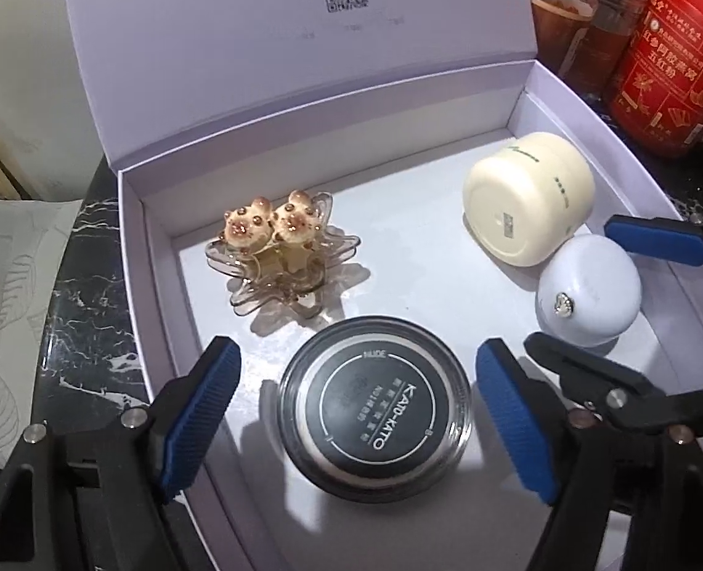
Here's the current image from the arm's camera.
Q: Identify the one closer to the camera: pixel (647,26) or pixel (125,247).
A: Pixel (125,247)
Q: If I drew a straight line from pixel (414,516) to pixel (564,231), how long would it be?
A: 0.132 meters
Q: How far into the scene is pixel (269,281), counting from the camera?
A: 0.143 meters
